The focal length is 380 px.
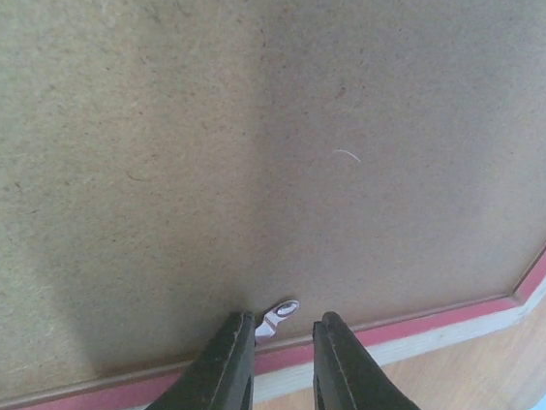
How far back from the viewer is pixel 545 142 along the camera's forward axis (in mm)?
107

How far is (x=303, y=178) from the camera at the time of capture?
79 millimetres

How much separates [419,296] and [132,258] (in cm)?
9.9

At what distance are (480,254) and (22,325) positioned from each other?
0.134 meters

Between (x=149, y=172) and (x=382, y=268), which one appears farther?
(x=382, y=268)

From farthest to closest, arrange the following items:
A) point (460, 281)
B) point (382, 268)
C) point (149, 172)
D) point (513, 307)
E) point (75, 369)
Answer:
point (513, 307) → point (460, 281) → point (382, 268) → point (75, 369) → point (149, 172)

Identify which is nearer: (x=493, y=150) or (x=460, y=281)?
(x=493, y=150)

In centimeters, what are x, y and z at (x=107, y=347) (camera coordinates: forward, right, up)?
(8.5, -3.6, -3.1)

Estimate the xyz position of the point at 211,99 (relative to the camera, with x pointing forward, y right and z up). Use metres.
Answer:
(0.062, -0.010, 0.017)

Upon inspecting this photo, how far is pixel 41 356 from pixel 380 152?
8.3 cm

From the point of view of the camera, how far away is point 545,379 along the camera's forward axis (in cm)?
38.6

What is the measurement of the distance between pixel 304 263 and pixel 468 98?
0.177ft

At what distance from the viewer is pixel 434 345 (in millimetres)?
143

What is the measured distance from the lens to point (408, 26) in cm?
6.7

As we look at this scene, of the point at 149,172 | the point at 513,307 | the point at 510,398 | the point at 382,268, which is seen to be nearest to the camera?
the point at 149,172

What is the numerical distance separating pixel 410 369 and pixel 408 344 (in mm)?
81

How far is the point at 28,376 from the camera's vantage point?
0.081 m

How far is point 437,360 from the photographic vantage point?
8.15 inches

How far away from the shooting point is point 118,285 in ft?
0.250

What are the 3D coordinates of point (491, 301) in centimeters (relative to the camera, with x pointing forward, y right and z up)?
(15.7, 9.2, -4.1)

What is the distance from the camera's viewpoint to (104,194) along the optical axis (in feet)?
0.210

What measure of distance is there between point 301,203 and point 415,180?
32mm
